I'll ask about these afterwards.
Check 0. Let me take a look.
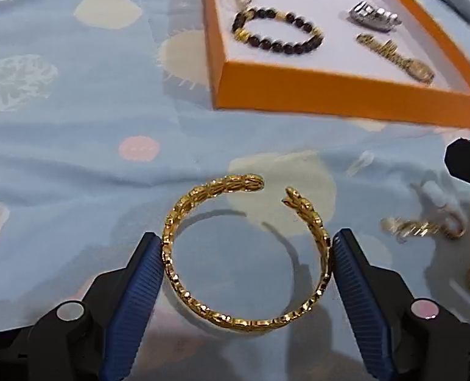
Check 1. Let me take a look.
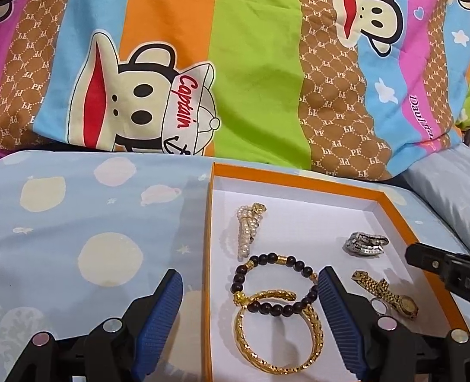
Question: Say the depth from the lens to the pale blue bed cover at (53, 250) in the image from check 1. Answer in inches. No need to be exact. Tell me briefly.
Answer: About 7 inches from the camera.

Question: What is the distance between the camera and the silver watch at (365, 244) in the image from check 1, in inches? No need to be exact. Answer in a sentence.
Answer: The depth is 9 inches.

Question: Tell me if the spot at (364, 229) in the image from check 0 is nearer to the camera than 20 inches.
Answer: Yes.

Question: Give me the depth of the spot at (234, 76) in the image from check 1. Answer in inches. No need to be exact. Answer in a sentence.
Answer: That's 14 inches.

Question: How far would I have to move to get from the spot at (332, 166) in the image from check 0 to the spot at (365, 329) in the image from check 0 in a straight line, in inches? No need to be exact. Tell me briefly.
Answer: 5 inches or so.

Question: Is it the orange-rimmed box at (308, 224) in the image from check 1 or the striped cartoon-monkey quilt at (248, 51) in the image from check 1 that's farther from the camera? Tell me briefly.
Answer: Looks like the striped cartoon-monkey quilt.

